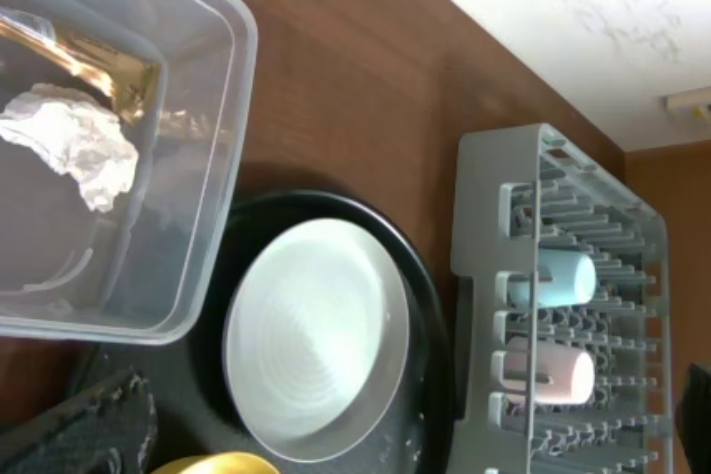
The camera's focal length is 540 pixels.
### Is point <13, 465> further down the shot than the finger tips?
yes

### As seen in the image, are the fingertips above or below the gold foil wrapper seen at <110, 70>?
below

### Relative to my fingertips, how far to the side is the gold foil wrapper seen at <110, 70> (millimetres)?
177 millimetres left

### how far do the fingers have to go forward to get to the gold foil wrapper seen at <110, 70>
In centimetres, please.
about 24 centimetres

